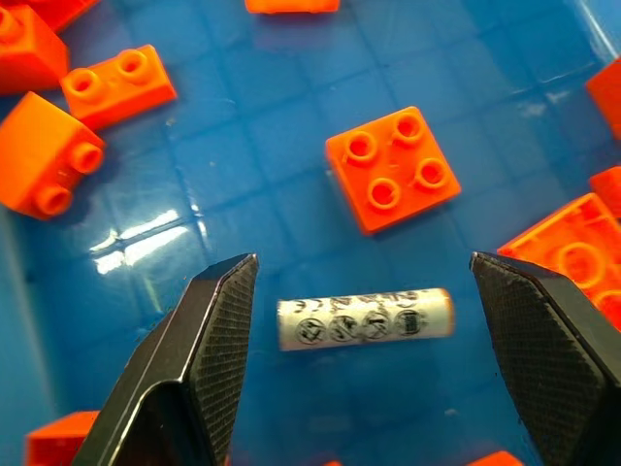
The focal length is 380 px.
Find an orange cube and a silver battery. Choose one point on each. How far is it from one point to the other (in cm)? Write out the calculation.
Orange cube: at (393, 172), depth ≈ 11.6 cm
Silver battery: at (322, 322), depth ≈ 10.5 cm
Gap across the image ≈ 4.8 cm
Depth gap = 11.6 - 10.5 = 1.1 cm
Total distance = sqrt(gap across the image^2 + depth gap^2) = sqrt(4.8^2 + 1.1^2) = 4.9 cm
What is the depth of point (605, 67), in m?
0.137
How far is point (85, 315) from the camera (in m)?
0.115
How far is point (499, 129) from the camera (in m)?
0.131
